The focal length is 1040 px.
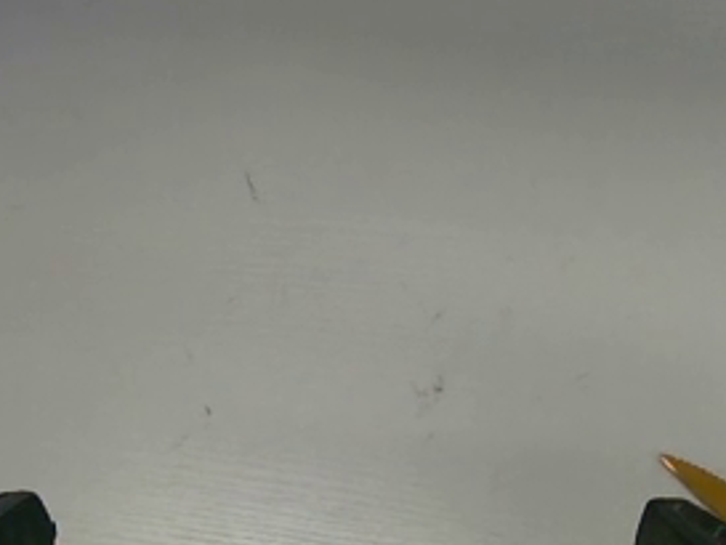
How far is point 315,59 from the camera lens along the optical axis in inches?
21.38

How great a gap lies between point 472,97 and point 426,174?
54 millimetres

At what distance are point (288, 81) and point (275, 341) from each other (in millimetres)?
152

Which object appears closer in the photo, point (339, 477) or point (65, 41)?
point (339, 477)

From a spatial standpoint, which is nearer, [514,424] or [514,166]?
[514,424]

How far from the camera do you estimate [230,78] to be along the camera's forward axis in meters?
0.536

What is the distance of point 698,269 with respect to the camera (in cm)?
46.6

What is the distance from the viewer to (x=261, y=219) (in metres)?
0.485

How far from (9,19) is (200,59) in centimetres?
10.7

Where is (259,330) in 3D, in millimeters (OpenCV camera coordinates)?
(-45, 26, 451)

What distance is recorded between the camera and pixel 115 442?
0.421 meters

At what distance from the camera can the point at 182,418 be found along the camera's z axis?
427 mm

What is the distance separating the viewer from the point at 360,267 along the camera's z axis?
469 mm

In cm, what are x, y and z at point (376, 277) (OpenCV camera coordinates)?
(0.6, 0.3, 46.6)

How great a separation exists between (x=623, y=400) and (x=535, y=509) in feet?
0.207

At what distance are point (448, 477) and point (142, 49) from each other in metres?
0.280

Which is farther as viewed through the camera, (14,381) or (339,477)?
(14,381)

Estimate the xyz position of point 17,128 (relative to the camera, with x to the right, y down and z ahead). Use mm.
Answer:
(-168, -69, 519)

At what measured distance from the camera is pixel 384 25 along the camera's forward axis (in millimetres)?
557

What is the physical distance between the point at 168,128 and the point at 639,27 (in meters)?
0.247

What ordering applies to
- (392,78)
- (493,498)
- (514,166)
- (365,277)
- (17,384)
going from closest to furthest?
(493,498) < (17,384) < (365,277) < (514,166) < (392,78)

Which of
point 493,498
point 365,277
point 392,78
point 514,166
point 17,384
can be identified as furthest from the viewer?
point 392,78

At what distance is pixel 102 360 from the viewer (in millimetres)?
444
